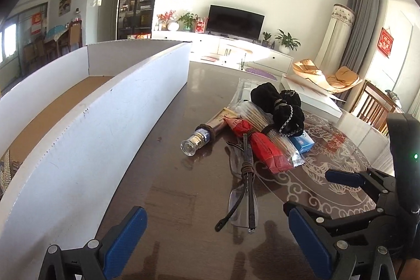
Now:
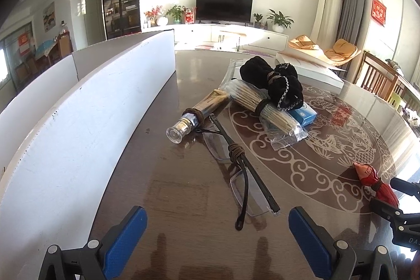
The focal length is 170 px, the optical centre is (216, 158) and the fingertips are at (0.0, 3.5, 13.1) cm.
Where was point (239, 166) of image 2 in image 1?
[243, 183]
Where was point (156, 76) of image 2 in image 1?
[171, 86]
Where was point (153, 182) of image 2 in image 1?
[158, 188]
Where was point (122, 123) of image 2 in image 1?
[137, 129]
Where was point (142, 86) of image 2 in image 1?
[159, 94]
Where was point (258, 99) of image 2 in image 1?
[265, 123]
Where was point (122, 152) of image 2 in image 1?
[134, 156]
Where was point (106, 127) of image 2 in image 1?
[125, 131]
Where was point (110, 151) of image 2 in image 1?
[125, 154]
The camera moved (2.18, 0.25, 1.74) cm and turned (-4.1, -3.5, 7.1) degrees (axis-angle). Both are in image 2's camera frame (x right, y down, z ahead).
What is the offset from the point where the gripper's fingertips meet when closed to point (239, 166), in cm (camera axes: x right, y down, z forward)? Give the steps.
Match in image 1: (243, 183)
Lens distortion: small
Without the rotation = (243, 183) rotated by (4.1, 3.5, -7.1) degrees = (256, 167)
Disparity in x = 256 - 239 = 17 px
Pixels from centre = 256 - 216 = 40 px
Depth = (focal length · move right - pixels from centre · move ahead) / disparity = (170 · 2.18 - 40 · 1.74) / 17 = (370.6 - 69.6) / 17 = 301 / 17 = 17.7 cm
Right of the camera = (x - centre x) · depth / focal length = (239 - 216) · 17.7 / 170 = 2.4 cm
Down from the camera = (y - centre y) · depth / focal length = (166 - 158) · 17.7 / 170 = 0.8 cm
From the fingertips = (right, down, depth) - fingertips = (2.4, 0.8, 17.7) - (0.0, 3.5, 13.1) = (2.4, -2.7, 4.6) cm
Is that point where the fingertips would close? no
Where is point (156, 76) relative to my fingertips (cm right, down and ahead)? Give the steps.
Match in image 1: (171, 86)
Lens distortion: too large to triangulate
Depth by eye ≈ 24.4 cm
Right of the camera ≈ -9.9 cm
Down from the camera ≈ -13.6 cm
From the fingertips = (right, down, depth) - fingertips = (-9.9, -13.6, 24.4) - (0.0, 3.5, 13.1) = (-9.9, -17.1, 11.3) cm
Is that point where the fingertips would close? no
